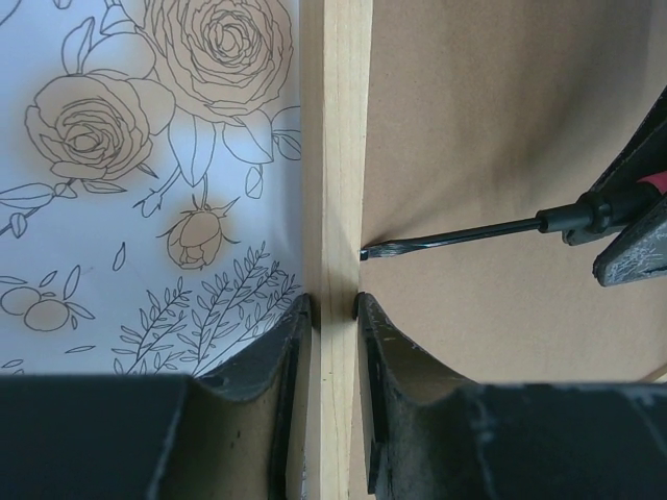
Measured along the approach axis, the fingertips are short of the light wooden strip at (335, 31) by 35mm.
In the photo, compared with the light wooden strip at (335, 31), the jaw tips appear lower.
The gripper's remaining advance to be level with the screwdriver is 30mm.
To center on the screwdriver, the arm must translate right.
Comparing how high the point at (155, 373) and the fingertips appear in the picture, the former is lower.
